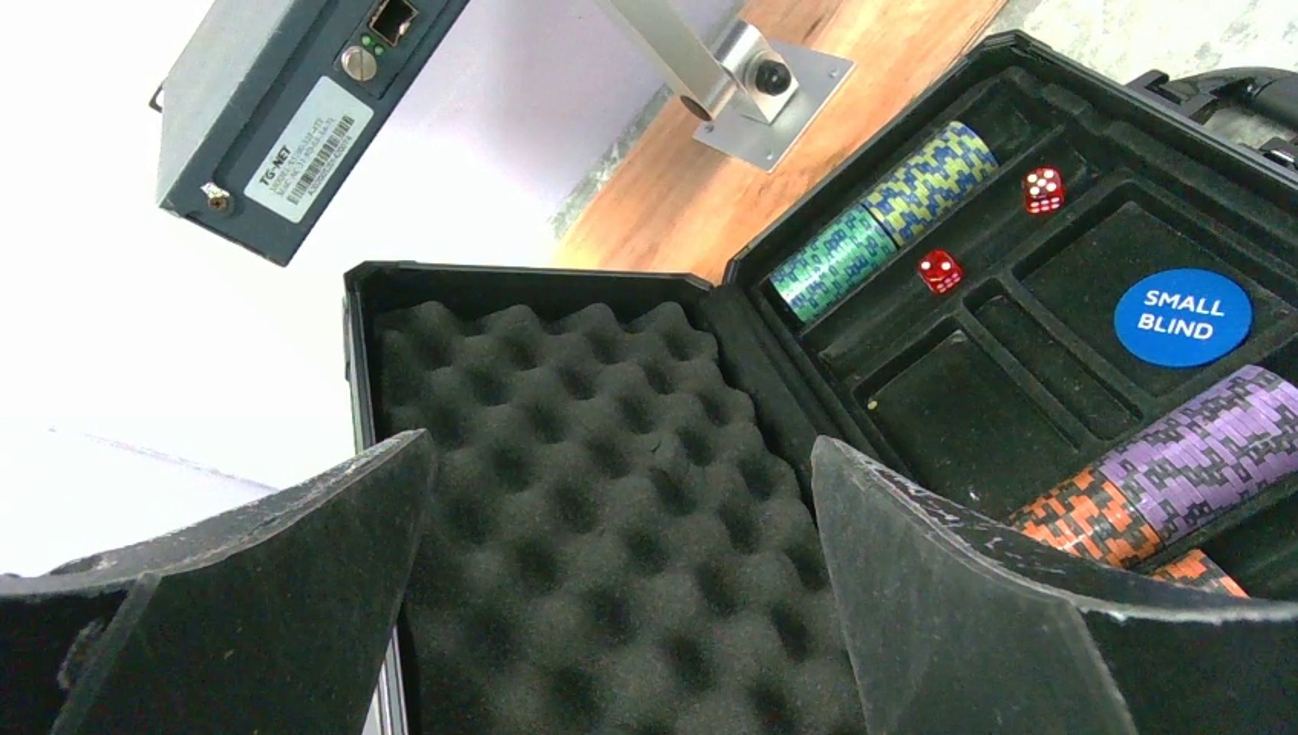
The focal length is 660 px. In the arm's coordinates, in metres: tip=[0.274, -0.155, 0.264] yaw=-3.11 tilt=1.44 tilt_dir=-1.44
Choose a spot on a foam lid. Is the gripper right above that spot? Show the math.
Foam lid: pixel (536, 368)
Where the gripper would land: (920, 612)
Gap right in the picture ≈ -0.135 m
Gap up in the picture ≈ 0.113 m
Picture right, in the arm's axes = (cos(yaw), sin(yaw)) = (cos(-3.11), sin(-3.11)) = (-1.000, -0.032)
Picture up, in the arm's axes = (-sin(yaw), cos(yaw)) = (0.032, -1.000)
Move = gap right × picture right + gap up × picture up = -0.135 × (-1.000, -0.032) + 0.113 × (0.032, -1.000) = (0.139, -0.109) m
New position = tip + move = (0.274, -0.155) + (0.139, -0.109) = (0.413, -0.264) m
Distance to move = √(0.139² + (-0.109)²) = 0.177 m
Lined up (within 0.02 m)? 0.177 ≥ 0.02, so no
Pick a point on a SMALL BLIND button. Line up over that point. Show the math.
SMALL BLIND button: pixel (1182, 317)
Where the gripper would land: (920, 612)
Gap right in the picture ≈ 0.141 m
Gap up in the picture ≈ 0.114 m
Picture right, in the arm's axes = (cos(yaw), sin(yaw)) = (cos(-3.11), sin(-3.11)) = (-1.000, -0.032)
Picture up, in the arm's axes = (-sin(yaw), cos(yaw)) = (0.032, -1.000)
Move = gap right × picture right + gap up × picture up = 0.141 × (-1.000, -0.032) + 0.114 × (0.032, -1.000) = (-0.137, -0.119) m
New position = tip + move = (0.274, -0.155) + (-0.137, -0.119) = (0.137, -0.274) m
Distance to move = √((-0.137)² + (-0.119)²) = 0.181 m
Lined up before moving (within 0.02 m)? 0.181 ≥ 0.02, so no
